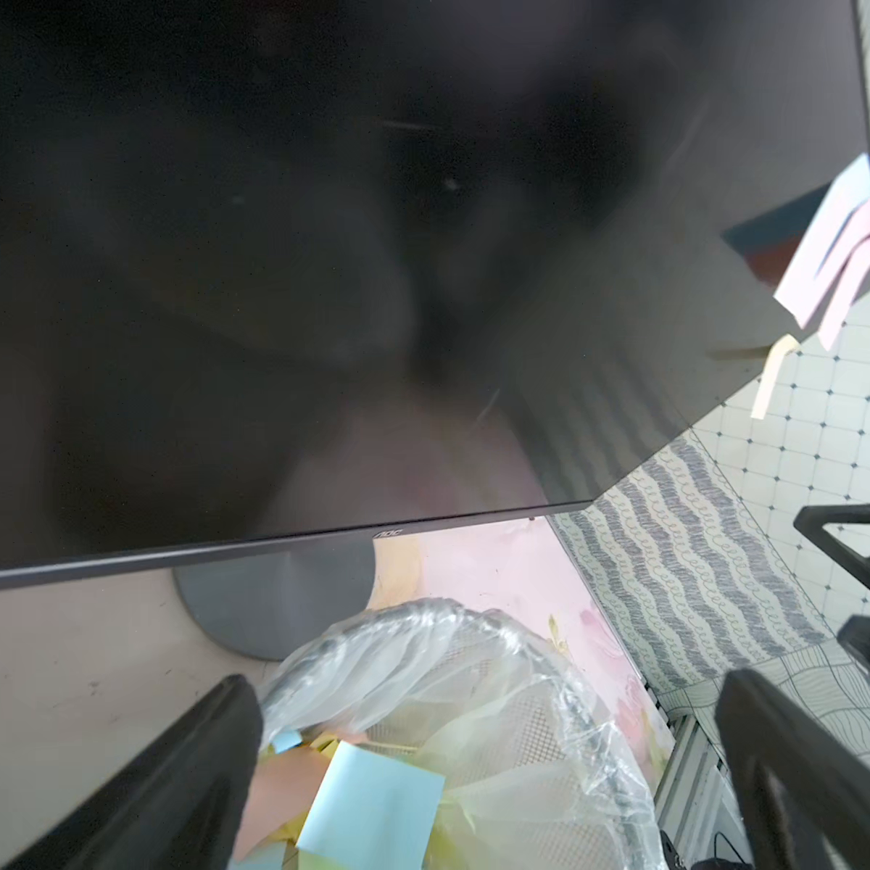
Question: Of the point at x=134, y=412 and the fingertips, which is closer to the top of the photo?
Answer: the point at x=134, y=412

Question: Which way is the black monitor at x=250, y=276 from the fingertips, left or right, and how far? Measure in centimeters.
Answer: left by 7

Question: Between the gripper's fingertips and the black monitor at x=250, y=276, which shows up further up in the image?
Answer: the black monitor at x=250, y=276

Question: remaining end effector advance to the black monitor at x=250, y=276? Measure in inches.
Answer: 4

